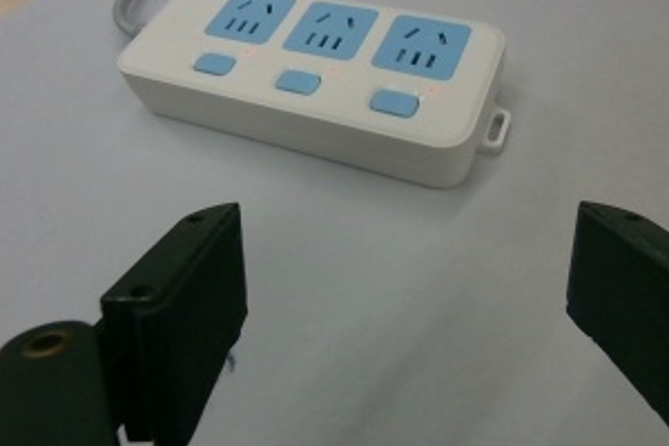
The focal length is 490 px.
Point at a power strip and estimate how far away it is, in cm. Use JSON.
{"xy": [351, 81], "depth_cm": 19.6}
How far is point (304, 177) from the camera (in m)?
0.210
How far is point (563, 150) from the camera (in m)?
0.203
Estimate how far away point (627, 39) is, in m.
0.235
